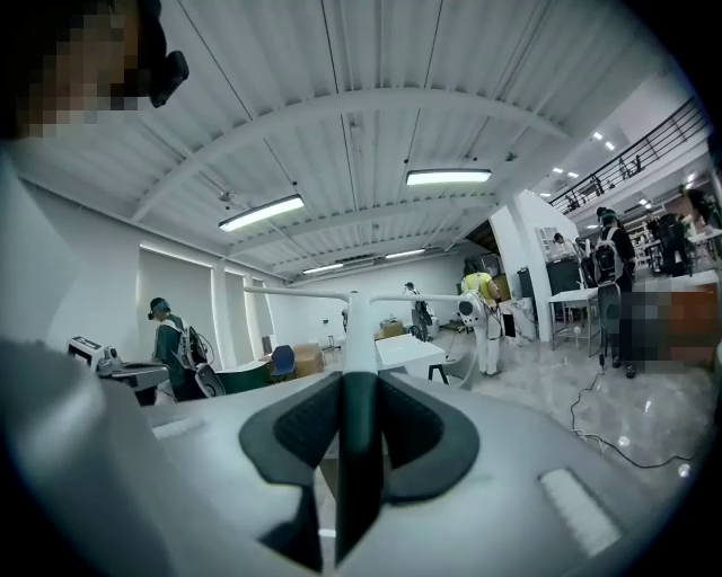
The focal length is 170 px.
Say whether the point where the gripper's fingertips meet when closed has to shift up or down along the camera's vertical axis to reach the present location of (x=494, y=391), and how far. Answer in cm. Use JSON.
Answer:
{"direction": "down", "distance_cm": 116.2}

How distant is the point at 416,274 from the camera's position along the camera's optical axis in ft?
16.971

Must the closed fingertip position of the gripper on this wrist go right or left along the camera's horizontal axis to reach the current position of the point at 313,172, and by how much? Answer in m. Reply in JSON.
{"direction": "left", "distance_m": 0.539}

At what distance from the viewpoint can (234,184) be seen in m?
1.568

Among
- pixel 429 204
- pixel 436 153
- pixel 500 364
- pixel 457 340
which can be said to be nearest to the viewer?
pixel 436 153

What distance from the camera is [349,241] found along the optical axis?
4.196m

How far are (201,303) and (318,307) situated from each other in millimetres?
3186

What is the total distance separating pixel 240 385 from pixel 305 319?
2.946m

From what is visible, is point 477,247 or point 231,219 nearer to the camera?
point 231,219

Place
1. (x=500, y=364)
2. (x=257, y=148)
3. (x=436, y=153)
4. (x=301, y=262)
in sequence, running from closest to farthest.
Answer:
(x=257, y=148) < (x=436, y=153) < (x=500, y=364) < (x=301, y=262)

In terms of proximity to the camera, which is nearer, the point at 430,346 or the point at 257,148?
the point at 257,148

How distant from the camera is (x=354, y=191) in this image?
7.526ft

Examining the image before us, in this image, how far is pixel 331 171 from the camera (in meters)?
1.835

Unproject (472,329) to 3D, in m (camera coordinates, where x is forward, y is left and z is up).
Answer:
(4.302, -3.269, -1.189)

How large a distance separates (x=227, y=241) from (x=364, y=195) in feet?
8.840

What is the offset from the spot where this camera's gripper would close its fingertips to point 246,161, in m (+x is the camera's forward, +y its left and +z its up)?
(1.234, 1.159, 1.377)

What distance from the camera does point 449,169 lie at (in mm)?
1655

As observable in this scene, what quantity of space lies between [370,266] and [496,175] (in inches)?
148.86

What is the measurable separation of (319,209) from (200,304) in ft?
9.364

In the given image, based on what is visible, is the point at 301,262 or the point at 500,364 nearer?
the point at 500,364

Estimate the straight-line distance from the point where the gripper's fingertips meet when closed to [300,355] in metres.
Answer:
3.716

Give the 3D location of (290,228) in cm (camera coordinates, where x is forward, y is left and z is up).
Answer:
(288.9, 123.7, 109.9)

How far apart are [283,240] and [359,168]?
226.0cm

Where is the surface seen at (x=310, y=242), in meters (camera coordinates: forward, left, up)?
(3.774, 1.097, 1.051)

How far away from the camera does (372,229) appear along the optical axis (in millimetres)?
3726

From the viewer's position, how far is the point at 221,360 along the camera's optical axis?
106.18 inches

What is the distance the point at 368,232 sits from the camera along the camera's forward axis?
3.860 metres
